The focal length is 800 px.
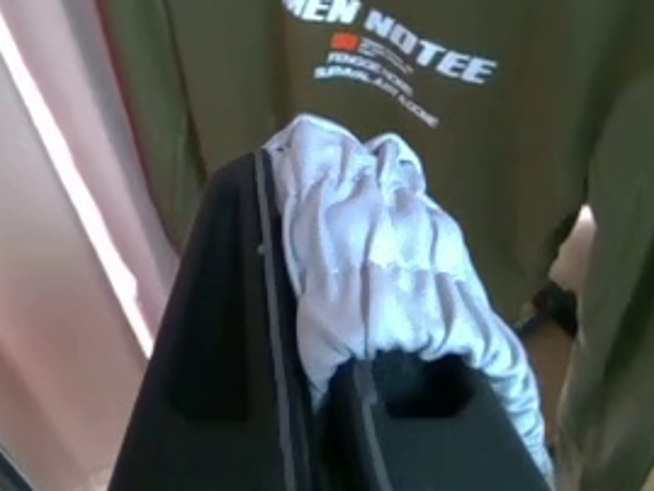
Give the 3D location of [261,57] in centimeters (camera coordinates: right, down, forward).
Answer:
(-4.5, -12.7, 52.8)

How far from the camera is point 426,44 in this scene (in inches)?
18.44

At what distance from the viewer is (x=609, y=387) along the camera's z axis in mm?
629

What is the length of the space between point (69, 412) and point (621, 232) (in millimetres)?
547

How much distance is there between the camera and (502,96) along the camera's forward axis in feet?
1.588

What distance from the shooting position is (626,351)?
59.1cm

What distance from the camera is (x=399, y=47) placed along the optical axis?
48.3 cm

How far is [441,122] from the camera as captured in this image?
523 millimetres

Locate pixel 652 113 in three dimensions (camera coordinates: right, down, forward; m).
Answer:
(0.166, -0.069, 0.428)

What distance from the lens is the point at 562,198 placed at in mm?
509

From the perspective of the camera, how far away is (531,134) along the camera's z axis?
0.491 m

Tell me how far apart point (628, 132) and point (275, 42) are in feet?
0.722

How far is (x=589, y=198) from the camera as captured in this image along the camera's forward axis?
498 mm

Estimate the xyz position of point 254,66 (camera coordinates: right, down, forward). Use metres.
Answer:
(-0.050, -0.123, 0.536)
